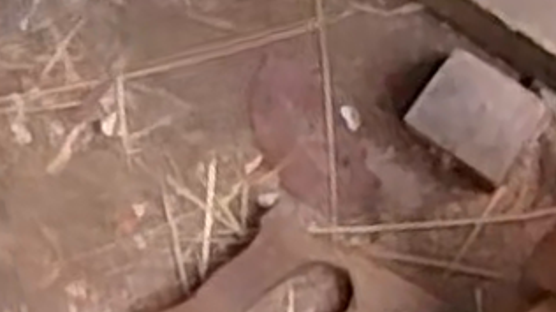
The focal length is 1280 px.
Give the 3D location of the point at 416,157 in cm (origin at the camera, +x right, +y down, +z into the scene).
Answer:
(7.8, 0.1, 71.8)

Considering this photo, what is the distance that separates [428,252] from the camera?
2.279ft

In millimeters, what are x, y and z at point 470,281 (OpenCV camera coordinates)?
(103, 67, 682)

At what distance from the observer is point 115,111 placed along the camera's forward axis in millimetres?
740

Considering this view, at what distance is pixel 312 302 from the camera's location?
70.4 centimetres

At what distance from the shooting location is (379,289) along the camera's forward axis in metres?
0.673

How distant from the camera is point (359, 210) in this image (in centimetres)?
71.2

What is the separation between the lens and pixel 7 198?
749mm

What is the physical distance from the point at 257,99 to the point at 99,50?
0.098 metres

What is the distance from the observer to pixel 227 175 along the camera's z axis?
2.378 feet

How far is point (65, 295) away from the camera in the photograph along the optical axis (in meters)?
0.727

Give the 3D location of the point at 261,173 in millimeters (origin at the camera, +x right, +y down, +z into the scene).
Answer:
(-9, 10, 721)

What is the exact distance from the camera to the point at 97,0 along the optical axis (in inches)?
29.97

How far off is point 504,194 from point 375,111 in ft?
0.285

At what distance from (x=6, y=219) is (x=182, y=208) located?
105 millimetres

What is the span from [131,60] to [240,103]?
0.068 m

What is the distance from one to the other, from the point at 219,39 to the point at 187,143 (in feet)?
0.218

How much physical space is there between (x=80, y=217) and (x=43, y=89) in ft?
0.260
